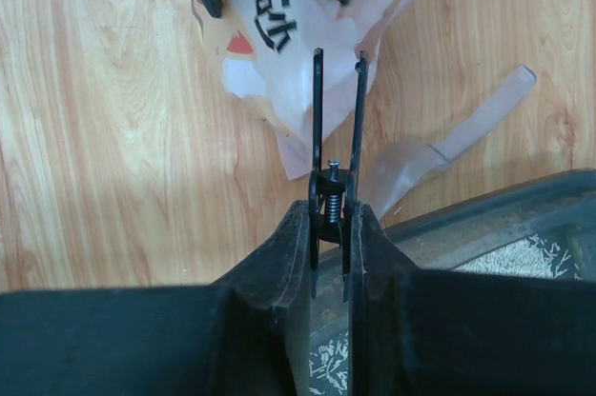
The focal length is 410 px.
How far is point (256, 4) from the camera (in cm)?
17.6
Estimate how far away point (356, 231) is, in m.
0.112
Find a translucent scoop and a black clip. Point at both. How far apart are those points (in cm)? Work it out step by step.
Translucent scoop: at (411, 162), depth ≈ 31.8 cm
Black clip: at (333, 181), depth ≈ 13.5 cm
Gap across the image ≈ 6.3 cm
Depth gap = 31.8 − 13.5 = 18.3 cm
Total distance = √(gap across the image² + depth gap²) = √(6.3² + 18.3²) = 19.4 cm
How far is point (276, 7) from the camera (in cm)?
16.9
